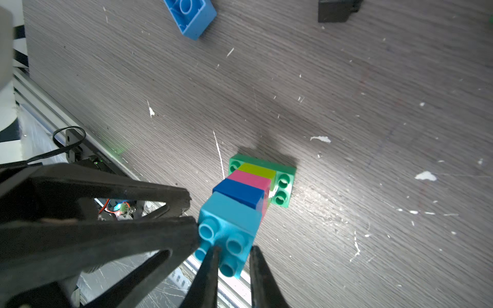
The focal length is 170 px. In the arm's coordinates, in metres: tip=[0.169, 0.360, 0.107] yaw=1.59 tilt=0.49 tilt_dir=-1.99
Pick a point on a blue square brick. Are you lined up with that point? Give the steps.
Blue square brick: at (249, 195)
Where the gripper would land: (238, 253)
Gap right in the image ≈ -0.005 m (measured in the arm's xy plane; from this camera angle, the point appears right of the landing spot)
Gap up in the image ≈ 0.020 m
Image right, in the arm's axes = (cos(yaw), sin(yaw)) = (cos(1.59), sin(1.59)) = (-0.019, 1.000)
Image up, in the arm's axes = (-sin(yaw), cos(yaw)) = (-1.000, -0.019)
Move = gap right * image right + gap up * image up = -0.005 * (-0.019, 1.000) + 0.020 * (-1.000, -0.019) = (-0.020, -0.005) m
Goal = tip + move = (0.169, 0.360) + (-0.020, -0.005) = (0.149, 0.355) m
Length of the move = sqrt((-0.020)^2 + (-0.005)^2) = 0.021 m
Lined up (within 0.02 m)? 0.021 >= 0.02, so no
